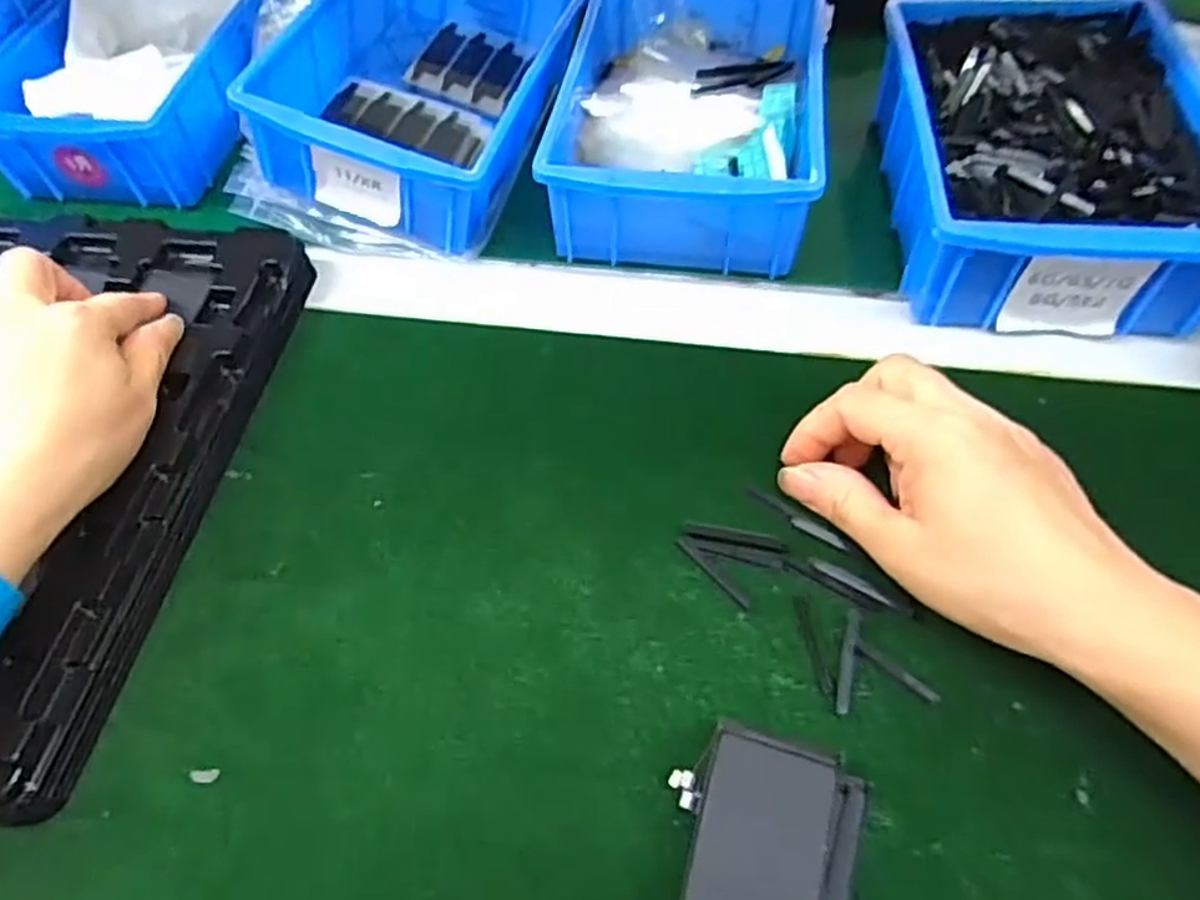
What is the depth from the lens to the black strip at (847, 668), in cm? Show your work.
Opposite edges: (854, 607), (841, 716)
Actual span across the line of sight ≈ 3.9 cm
Span in the image = √((854 − 841)² + (716 − 607)²) = 110 px
Focal length ≈ 800 px
Distance from the camera = focal length × actual span / span in the image = 800 × 3.9 / 110 = 28.4 cm
